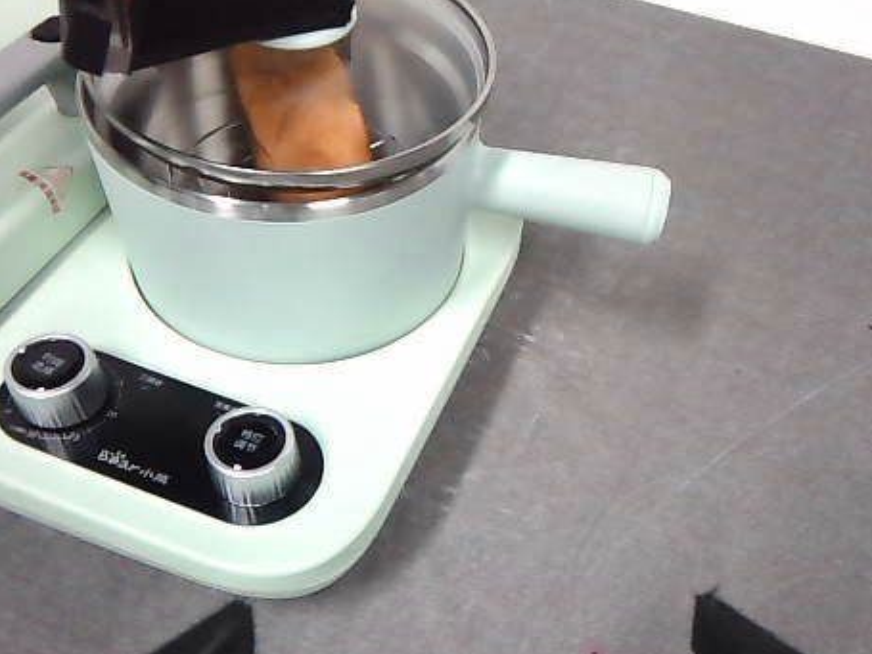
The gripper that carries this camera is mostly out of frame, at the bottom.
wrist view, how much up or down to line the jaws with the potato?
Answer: 0.063 m up.
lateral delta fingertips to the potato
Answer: 0.067 m to the left.
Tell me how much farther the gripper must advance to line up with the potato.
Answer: 0.253 m.
